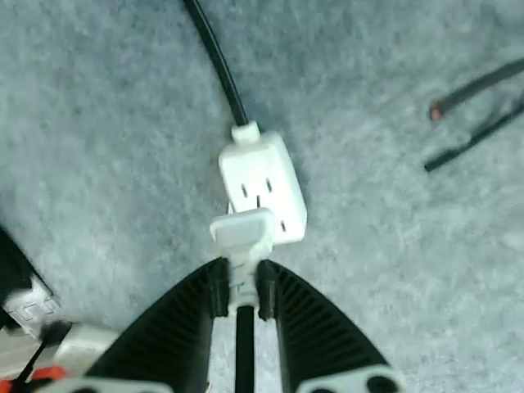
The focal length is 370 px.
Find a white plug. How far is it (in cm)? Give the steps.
Pixel: (259, 176)
Edge pixels: (243, 126), (279, 243)
Size in pixels = √((279 - 243)² + (243 - 126)²) = 122 px
True size ≈ 5.8 cm
Depth = focal length · true size / size in pixels = 370 · 5.8 / 122 = 17.6 cm
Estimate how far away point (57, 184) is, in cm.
18.8
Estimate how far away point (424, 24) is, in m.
0.144
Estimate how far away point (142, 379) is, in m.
0.078
